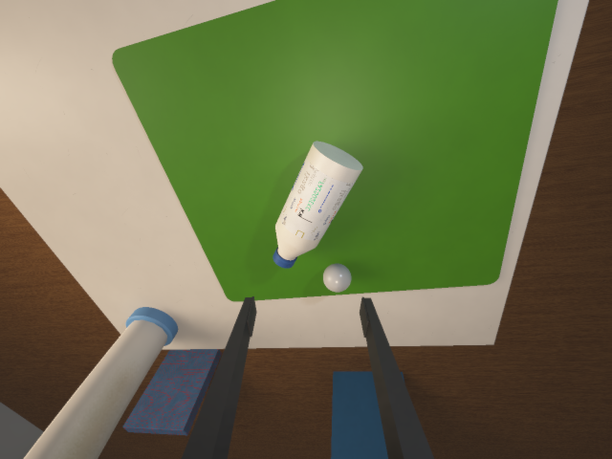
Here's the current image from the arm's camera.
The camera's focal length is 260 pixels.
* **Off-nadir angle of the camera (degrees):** 32 degrees
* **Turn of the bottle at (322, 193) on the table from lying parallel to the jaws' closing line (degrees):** 66 degrees
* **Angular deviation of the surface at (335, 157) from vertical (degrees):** 1 degree
